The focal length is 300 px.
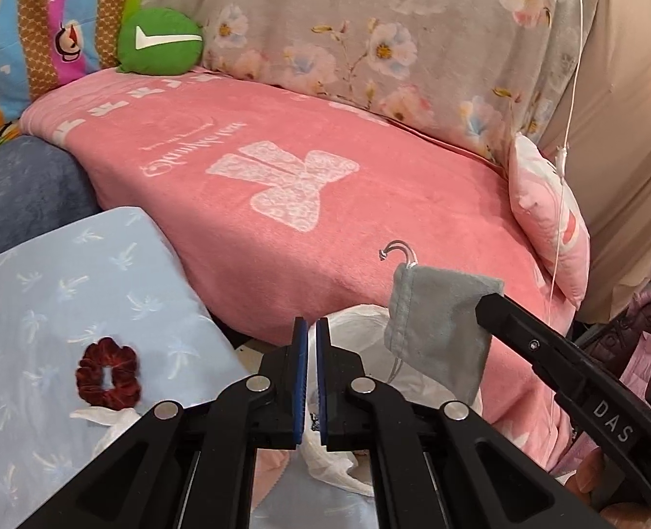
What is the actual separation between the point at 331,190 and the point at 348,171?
0.293 ft

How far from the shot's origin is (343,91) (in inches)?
33.57

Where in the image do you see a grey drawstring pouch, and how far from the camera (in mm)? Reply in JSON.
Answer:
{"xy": [439, 326], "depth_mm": 165}

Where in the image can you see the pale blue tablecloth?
(17,321)

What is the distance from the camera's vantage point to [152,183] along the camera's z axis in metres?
0.420

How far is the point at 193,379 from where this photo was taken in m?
0.279

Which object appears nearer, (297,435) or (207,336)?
(297,435)

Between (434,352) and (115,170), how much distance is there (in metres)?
0.576

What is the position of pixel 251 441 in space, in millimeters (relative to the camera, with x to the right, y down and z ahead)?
(-18, 45, 64)

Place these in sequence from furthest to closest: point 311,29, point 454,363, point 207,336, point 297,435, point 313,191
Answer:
point 311,29
point 313,191
point 207,336
point 454,363
point 297,435

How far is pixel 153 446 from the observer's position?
0.170 ft

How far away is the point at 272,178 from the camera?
1.604 ft

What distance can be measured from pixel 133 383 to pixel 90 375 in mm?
49

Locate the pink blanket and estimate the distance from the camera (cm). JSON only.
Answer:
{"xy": [308, 205], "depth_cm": 46.4}

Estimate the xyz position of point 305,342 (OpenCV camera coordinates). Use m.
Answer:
(-0.007, 0.027, 0.102)

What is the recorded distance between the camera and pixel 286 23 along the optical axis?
71.5 centimetres

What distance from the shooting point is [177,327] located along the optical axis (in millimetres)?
313

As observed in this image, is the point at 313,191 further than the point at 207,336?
Yes

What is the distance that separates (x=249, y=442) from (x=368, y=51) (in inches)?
37.45

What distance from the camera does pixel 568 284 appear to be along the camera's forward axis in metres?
0.571

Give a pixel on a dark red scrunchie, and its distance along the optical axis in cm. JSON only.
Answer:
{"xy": [109, 377], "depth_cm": 24.3}
